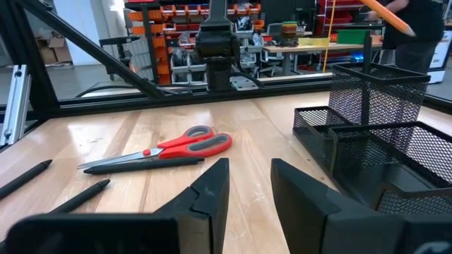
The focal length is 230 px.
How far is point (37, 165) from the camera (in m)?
0.285
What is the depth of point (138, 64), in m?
2.488
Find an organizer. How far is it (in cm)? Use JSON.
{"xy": [391, 158], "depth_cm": 26.3}
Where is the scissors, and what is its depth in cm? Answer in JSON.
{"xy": [198, 144], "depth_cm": 31.3}
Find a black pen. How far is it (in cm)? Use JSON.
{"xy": [129, 166], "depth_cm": 27.7}
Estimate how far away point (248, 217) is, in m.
0.207
